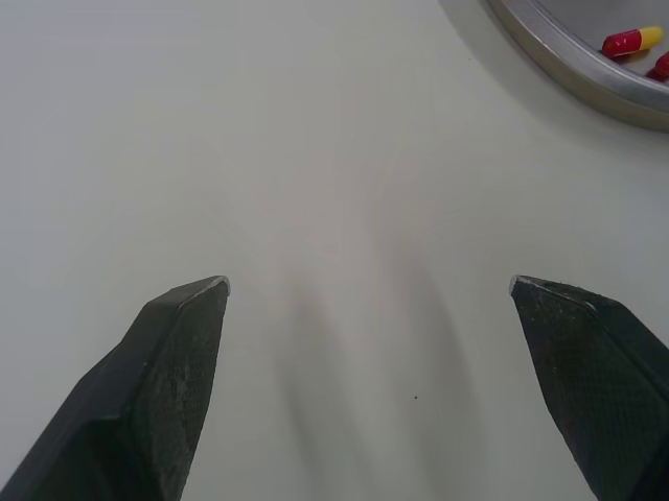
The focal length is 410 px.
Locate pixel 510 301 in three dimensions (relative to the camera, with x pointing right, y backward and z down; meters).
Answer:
(0.057, -0.134, 0.016)

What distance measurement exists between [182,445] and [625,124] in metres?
0.175

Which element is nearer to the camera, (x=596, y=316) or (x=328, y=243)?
(x=596, y=316)

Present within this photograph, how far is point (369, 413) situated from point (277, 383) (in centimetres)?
3.2

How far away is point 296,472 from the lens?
0.419 ft

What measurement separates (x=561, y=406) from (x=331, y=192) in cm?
10.3

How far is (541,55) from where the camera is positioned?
15.6 cm

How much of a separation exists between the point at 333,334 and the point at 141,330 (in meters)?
0.080

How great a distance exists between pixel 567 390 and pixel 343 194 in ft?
0.325

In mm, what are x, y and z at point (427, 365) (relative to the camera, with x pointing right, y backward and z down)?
(29, -133, 37)

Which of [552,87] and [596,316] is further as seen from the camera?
[552,87]

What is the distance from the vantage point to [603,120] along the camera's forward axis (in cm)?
15.2

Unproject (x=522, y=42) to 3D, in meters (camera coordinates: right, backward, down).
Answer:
(0.074, -0.162, -0.083)

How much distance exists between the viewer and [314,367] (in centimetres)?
13.6

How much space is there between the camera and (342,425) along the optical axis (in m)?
0.131

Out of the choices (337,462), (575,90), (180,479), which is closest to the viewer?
(180,479)

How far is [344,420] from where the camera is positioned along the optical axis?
13.1cm

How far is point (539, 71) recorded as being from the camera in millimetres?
163

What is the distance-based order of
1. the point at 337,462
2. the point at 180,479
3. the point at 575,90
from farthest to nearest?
the point at 575,90 → the point at 337,462 → the point at 180,479

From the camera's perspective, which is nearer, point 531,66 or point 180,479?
point 180,479

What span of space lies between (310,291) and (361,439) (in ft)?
0.166

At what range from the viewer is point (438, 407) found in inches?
5.06

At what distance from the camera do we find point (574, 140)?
0.502ft
